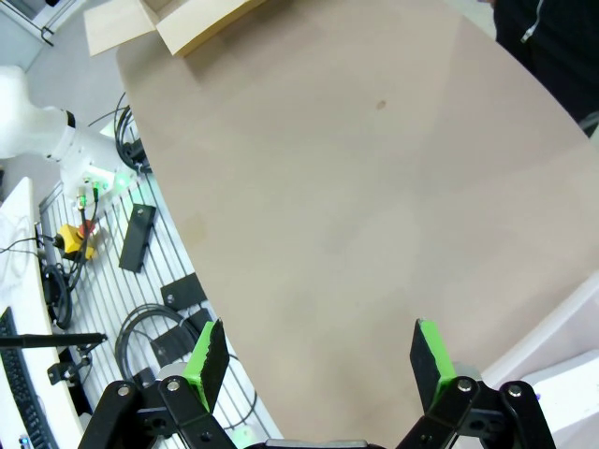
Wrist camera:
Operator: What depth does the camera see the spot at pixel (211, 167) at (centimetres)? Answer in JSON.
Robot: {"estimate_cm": 51.2}
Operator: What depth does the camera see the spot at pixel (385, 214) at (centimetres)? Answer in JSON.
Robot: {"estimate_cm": 42.3}
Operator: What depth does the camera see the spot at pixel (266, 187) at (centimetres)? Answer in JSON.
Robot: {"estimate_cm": 47.8}
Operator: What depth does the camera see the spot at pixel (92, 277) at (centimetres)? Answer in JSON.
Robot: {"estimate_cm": 72.7}
